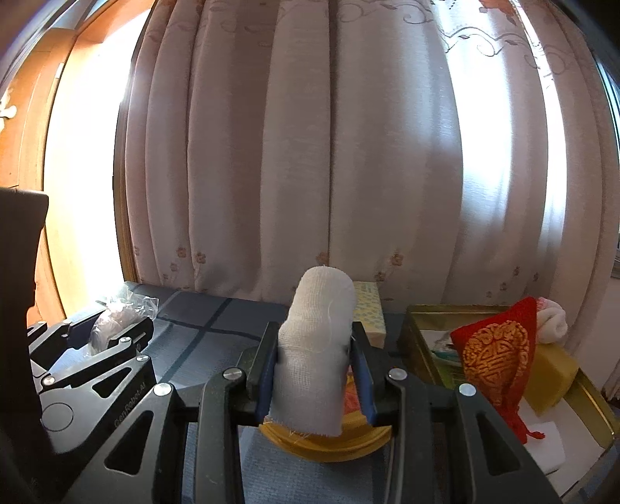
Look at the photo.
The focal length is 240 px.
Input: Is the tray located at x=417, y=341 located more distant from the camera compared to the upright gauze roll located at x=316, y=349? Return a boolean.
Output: true
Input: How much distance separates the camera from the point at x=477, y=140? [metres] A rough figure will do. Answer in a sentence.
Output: The camera is separated from the point at x=477, y=140 by 0.25 m.
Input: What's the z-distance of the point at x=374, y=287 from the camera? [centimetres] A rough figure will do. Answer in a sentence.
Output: The distance between the lens and the point at x=374, y=287 is 32 cm.
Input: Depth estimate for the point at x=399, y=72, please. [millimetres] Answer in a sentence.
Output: The range from the camera to the point at x=399, y=72 is 221 mm.
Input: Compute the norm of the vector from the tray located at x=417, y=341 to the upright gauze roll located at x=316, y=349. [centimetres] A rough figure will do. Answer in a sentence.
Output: In the real scene, the tray located at x=417, y=341 and the upright gauze roll located at x=316, y=349 are separated by 17 cm, point to point.
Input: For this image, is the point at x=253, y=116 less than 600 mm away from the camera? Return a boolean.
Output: true
